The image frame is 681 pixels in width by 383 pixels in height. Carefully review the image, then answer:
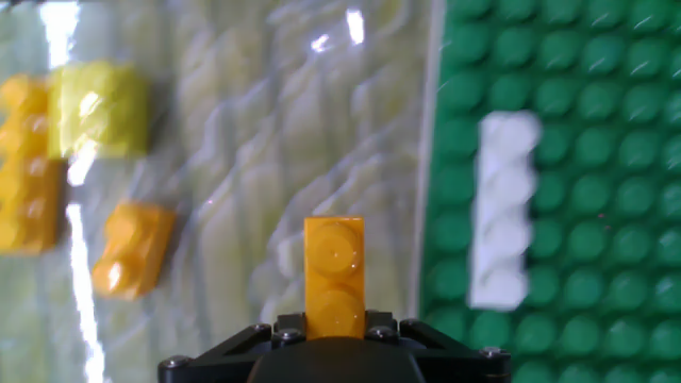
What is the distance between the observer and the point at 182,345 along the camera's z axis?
0.329 m

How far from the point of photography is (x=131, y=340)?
1.072 feet

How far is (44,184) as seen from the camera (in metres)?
0.304

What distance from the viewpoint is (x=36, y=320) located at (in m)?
0.323

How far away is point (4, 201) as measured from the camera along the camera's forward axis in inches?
11.53
